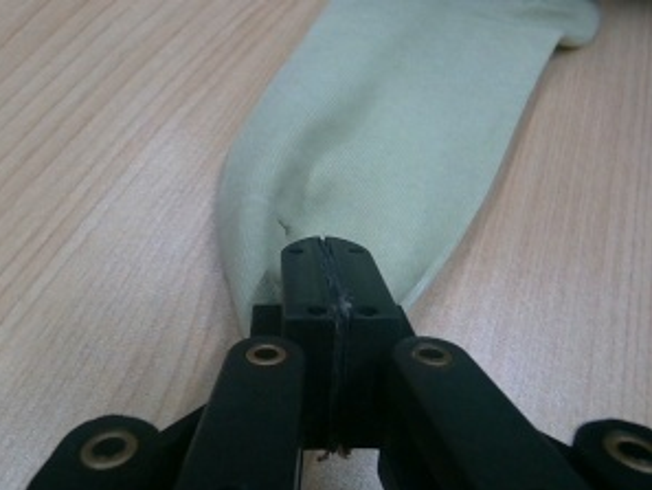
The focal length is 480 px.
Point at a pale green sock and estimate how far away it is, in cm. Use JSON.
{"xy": [365, 157], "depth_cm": 12.6}
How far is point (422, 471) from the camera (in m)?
0.06
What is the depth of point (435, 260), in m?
0.11
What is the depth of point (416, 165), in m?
0.13
